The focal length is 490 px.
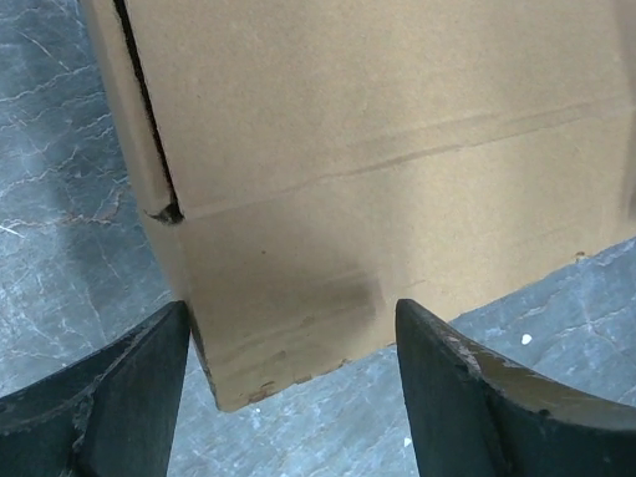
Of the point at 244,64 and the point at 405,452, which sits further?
the point at 405,452

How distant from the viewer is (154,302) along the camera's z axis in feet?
0.655

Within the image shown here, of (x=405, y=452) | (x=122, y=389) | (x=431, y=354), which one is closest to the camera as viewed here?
(x=122, y=389)

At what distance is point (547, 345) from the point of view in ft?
1.014

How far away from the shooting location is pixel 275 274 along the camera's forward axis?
0.442ft

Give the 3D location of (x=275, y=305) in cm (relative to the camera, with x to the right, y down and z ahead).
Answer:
(-1.2, 1.9, 13.8)

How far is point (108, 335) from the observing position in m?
0.193

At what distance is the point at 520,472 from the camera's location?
0.067m

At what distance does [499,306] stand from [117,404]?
245mm

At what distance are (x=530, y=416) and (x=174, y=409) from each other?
0.093 m

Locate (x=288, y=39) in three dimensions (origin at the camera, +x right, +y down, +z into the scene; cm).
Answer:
(-0.8, -5.1, 12.4)

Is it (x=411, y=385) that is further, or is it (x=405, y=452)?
(x=405, y=452)

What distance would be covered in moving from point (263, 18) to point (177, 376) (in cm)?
9.6

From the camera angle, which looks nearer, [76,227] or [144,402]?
[144,402]

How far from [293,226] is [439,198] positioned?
0.050 metres

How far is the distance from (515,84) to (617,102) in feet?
0.166

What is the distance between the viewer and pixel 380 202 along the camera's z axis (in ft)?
0.474

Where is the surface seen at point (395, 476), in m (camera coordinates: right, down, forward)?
(0.043, 0.133, 0.271)

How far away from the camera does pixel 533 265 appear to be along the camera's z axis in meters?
0.177

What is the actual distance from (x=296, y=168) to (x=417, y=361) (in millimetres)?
58

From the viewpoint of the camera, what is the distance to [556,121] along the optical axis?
17.3cm

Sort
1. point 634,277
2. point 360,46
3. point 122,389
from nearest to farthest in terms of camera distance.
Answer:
point 122,389 < point 360,46 < point 634,277

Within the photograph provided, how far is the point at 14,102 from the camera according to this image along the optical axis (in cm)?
16.8
